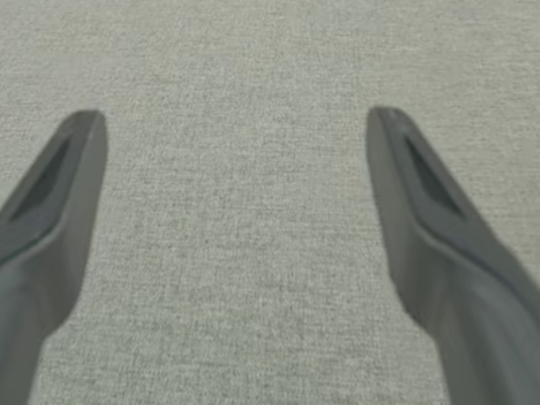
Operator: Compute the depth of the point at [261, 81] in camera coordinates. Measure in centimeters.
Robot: 31.5 centimeters.
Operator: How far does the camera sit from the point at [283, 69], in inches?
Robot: 12.7 inches.
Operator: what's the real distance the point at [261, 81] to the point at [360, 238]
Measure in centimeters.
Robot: 10.5 centimeters.
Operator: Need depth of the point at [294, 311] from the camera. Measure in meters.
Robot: 0.228 meters.
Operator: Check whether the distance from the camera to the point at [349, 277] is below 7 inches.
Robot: No.
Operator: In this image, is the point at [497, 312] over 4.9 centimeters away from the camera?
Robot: Yes.
